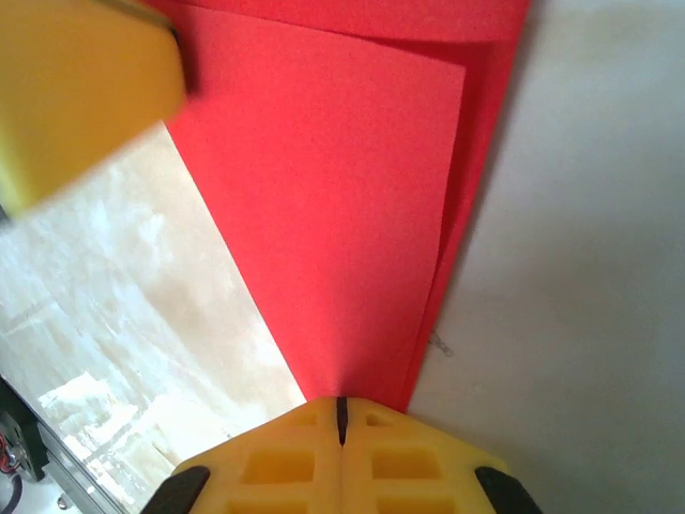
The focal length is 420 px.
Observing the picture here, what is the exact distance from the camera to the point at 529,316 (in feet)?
0.203

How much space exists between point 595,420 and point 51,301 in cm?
20.6

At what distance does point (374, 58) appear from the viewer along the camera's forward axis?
61mm

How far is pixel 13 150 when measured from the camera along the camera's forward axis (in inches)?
2.45

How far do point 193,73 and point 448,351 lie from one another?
72 millimetres

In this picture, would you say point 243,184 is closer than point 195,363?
Yes

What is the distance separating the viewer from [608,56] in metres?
0.047

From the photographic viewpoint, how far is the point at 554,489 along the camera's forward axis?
6.9cm

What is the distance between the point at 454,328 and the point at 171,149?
0.075 m

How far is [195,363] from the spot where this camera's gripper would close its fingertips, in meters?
0.056

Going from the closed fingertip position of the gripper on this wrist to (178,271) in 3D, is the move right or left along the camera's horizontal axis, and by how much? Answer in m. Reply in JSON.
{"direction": "left", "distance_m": 0.045}

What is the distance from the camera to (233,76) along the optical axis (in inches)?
3.05

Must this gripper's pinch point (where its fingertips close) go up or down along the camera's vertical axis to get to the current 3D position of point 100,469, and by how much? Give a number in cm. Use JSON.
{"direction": "down", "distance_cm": 8.1}

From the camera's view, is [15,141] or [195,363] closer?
[15,141]

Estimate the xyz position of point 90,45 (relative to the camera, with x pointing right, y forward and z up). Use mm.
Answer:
(-40, 66, 34)

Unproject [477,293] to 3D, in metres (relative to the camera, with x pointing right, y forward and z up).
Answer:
(0.021, 0.066, -0.005)

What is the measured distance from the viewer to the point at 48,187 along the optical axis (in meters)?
0.068

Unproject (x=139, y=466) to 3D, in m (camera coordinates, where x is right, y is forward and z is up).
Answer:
(-0.093, 0.190, -0.093)

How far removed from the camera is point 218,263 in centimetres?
10.3

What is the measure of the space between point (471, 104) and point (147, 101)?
0.191 feet

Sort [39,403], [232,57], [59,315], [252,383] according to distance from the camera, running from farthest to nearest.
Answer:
[39,403], [59,315], [252,383], [232,57]

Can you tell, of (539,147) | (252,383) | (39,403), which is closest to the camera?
(539,147)

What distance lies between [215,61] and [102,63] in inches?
0.76

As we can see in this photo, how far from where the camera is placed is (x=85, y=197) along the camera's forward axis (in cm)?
13.2

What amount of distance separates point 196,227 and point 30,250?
0.124 m

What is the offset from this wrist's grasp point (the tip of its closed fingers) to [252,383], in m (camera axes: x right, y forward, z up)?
(-0.025, 0.019, 0.003)

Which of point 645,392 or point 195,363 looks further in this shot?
point 195,363
